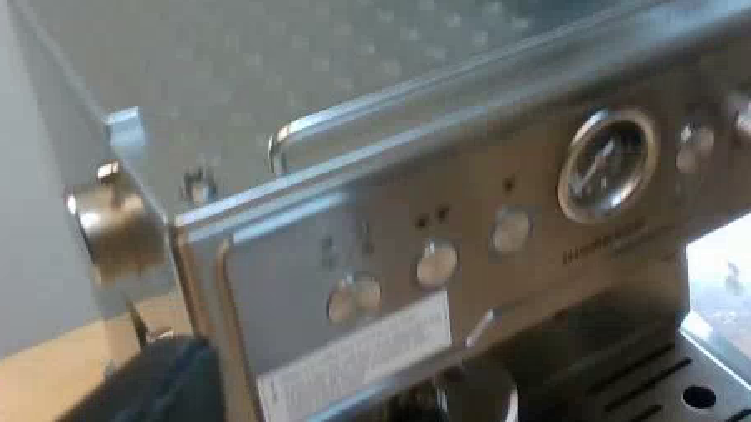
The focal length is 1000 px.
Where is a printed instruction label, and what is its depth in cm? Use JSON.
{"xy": [334, 371], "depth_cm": 32.5}
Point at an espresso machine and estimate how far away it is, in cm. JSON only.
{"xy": [401, 112], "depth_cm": 31.0}
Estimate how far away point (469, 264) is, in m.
0.34
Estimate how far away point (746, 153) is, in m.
0.40
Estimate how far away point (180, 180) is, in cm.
28.9
